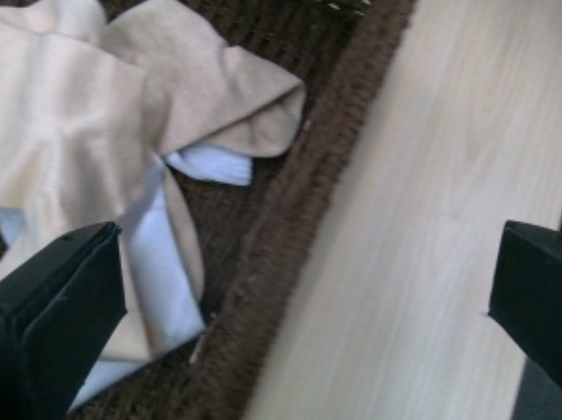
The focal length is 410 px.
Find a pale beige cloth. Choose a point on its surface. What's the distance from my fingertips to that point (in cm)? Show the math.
Where the fingertips would meet: at (300, 239), depth ≈ 11.4 cm
Pale beige cloth: at (89, 93), depth ≈ 18.5 cm
Forward = object depth - fingertip depth = 18.5 - 11.4 = 7.1 cm
Right of the fingertips ≈ -8.9 cm
Down from the fingertips ≈ -6.1 cm
Total distance = sqrt(forward^2 + right^2 + down^2) = sqrt(7.1^2 + (-8.9)^2 + (-6.1)^2) = 12.9 cm
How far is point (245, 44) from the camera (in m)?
0.256
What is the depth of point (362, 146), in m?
0.259
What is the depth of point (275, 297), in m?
0.129
